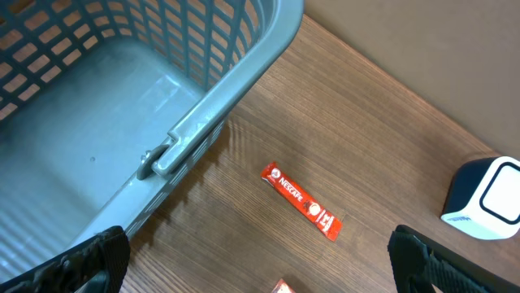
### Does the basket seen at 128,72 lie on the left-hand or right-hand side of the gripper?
left

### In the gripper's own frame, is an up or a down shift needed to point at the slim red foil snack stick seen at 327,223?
down

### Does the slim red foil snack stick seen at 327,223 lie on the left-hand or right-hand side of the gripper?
right

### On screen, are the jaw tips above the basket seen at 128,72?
no

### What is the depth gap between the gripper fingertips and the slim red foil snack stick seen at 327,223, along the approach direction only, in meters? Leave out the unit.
0.251

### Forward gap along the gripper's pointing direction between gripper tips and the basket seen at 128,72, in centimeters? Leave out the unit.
34.2

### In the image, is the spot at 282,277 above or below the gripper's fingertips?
below

